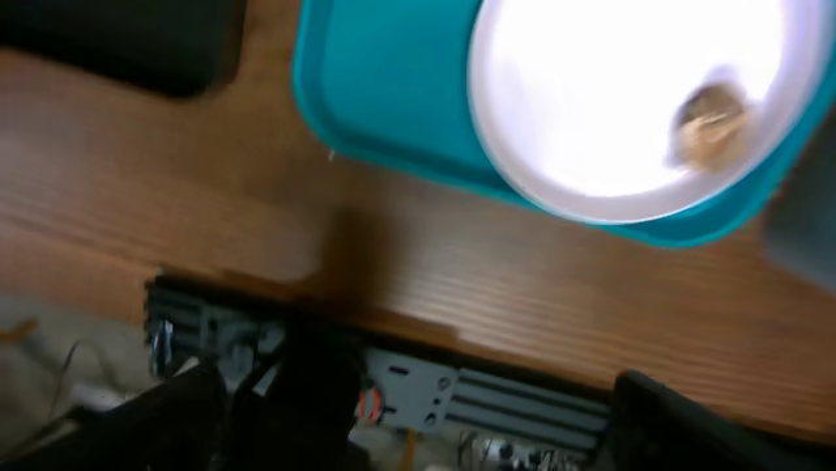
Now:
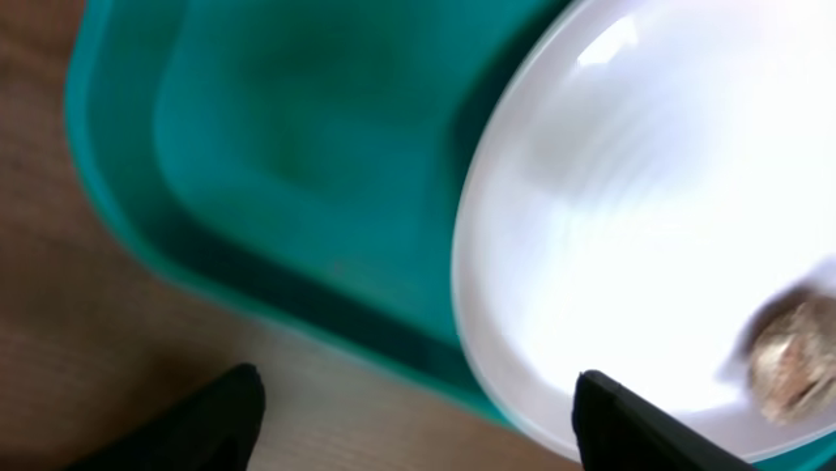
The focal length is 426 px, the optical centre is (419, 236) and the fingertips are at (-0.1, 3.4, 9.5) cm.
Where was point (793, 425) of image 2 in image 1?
[718, 175]
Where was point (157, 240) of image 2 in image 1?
[331, 128]
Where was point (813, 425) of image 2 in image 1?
[731, 171]
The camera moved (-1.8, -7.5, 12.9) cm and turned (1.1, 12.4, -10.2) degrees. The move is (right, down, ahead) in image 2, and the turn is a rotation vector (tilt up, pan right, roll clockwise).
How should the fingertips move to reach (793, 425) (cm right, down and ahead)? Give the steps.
Match in image 1: (718, 175)
Lens distortion: small
With the camera's turn undone = (718, 175) rotated by (-1.1, -12.4, 10.2) degrees = (601, 230)
Parallax in y = 230 - 425 = -195 px
Pixels from centre = 230 - 236 = -6 px
Depth = (focal length × move down - pixels from centre × move ahead) / parallax = (426 × (-7.5) - (-6) × 12.9) / (-195) = (-3195 - (-77.4)) / (-195) = -3117.6 / (-195) = 16.0 cm
Right of the camera ≈ 14.2 cm
Down from the camera ≈ 7.2 cm
From the fingertips = (right, down, depth) - fingertips = (14.2, 7.2, 16.0) - (-0.1, 3.4, 9.5) = (14.3, 3.8, 6.5) cm
Is that point where the fingertips would close? no
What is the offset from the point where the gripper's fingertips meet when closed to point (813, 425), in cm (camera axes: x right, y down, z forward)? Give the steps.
Match in image 1: (731, 171)
Lens distortion: small
With the camera's turn undone = (731, 171) rotated by (-1.1, -12.4, 10.2) degrees = (612, 228)
Parallax in x = 612 - 813 = -201 px
Pixels from centre = 612 - 419 = 193 px
Depth = (focal length × move right - pixels from centre × move ahead) / parallax = (426 × (-1.8) - 193 × 12.9) / (-201) = (-766.8 - 2489.7) / (-201) = -3256.5 / (-201) = 16.2 cm
Right of the camera ≈ 15.1 cm
Down from the camera ≈ 7.3 cm
From the fingertips = (right, down, depth) - fingertips = (15.1, 7.3, 16.2) - (-0.1, 3.4, 9.5) = (15.2, 3.9, 6.7) cm
Is that point where the fingertips would close? no
